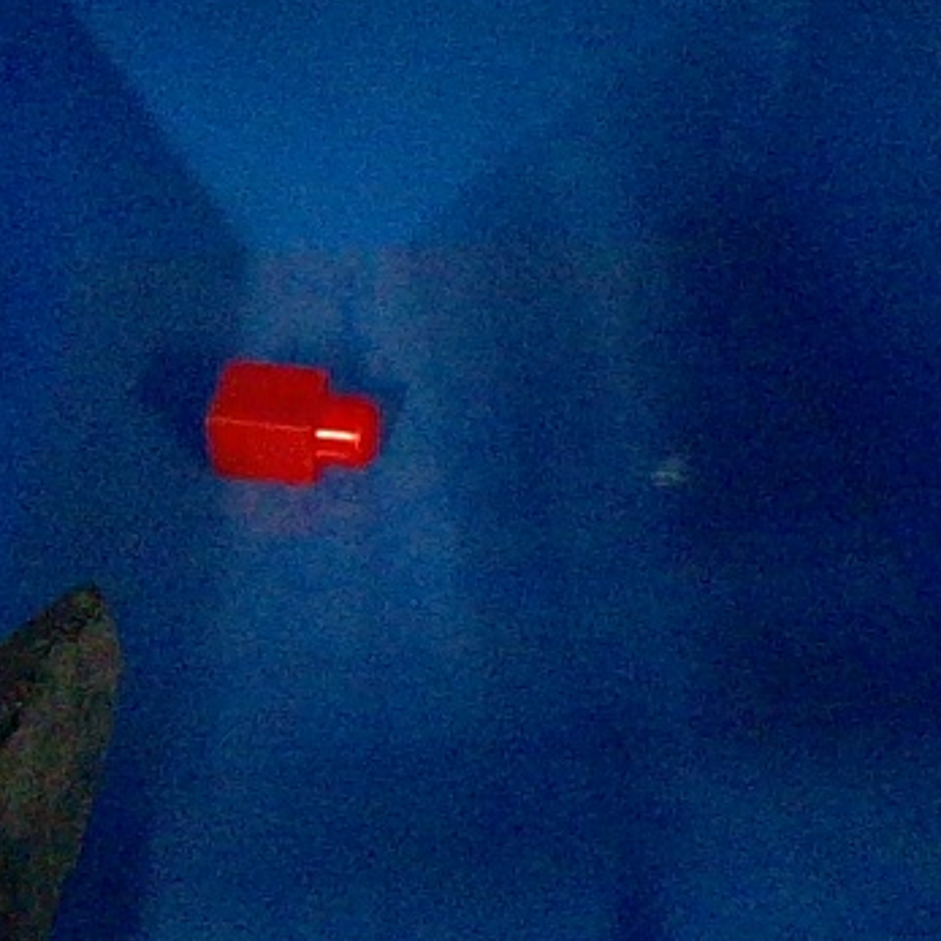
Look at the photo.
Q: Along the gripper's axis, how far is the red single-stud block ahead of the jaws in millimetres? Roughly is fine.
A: ~247 mm.
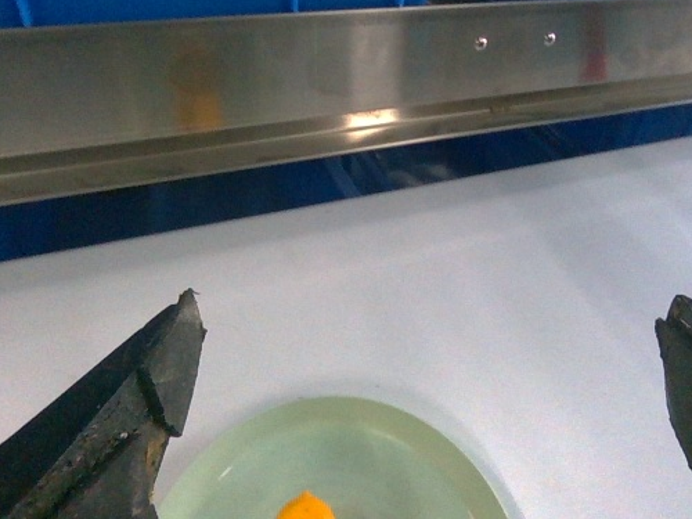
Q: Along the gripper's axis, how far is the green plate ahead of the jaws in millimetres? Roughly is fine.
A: ~113 mm.
